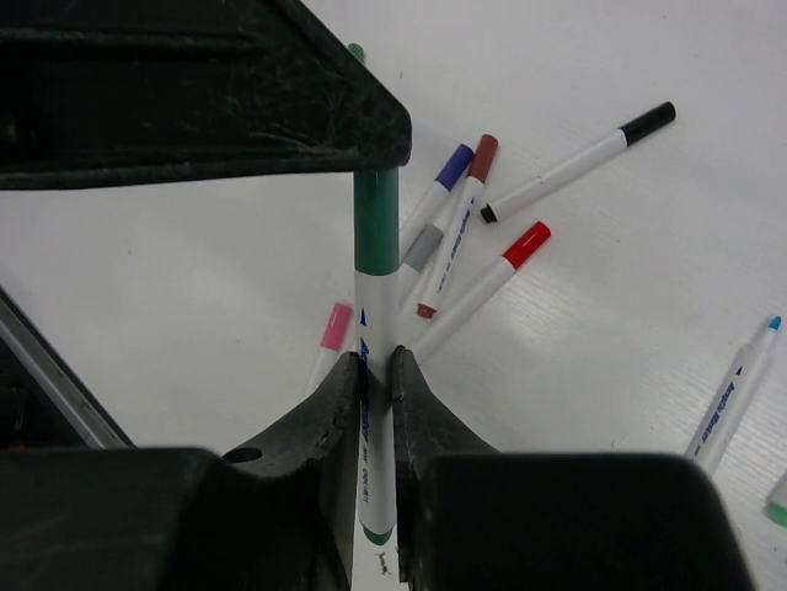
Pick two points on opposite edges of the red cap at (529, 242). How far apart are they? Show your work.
Physical size ~ 3.0 cm
Edge pixels: (510, 262), (547, 225)
Size in the image = sqrt((547 - 510)**2 + (262 - 225)**2) = 52 px
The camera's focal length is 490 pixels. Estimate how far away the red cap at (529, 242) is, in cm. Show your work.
Depth = focal length * physical size / size in the image = 490 * 3.0 / 52 = 28.3 cm
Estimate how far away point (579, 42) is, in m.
0.306
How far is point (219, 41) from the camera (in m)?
0.088
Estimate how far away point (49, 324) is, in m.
0.411
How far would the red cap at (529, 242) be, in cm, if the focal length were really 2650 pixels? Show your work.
Depth = focal length * physical size / size in the image = 2650 * 3.0 / 52 = 152.9 cm
